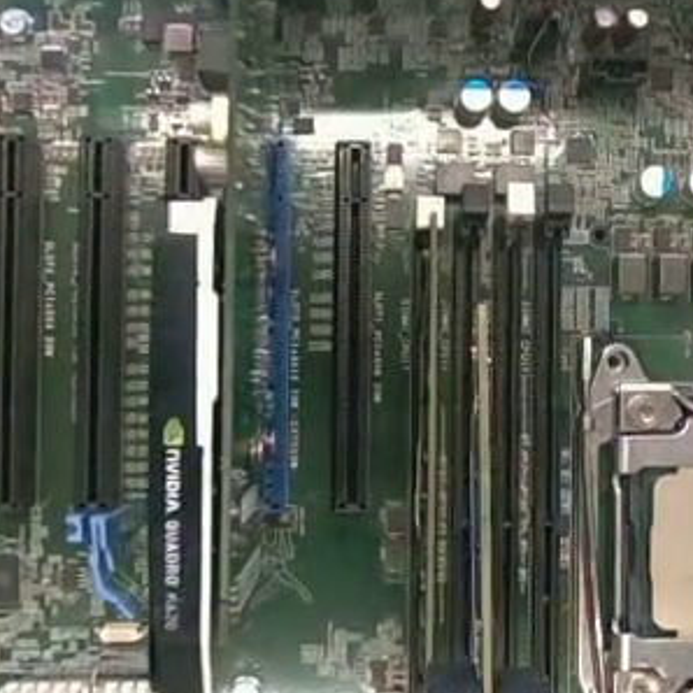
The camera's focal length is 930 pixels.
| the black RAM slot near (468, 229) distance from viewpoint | 0.22 meters. |
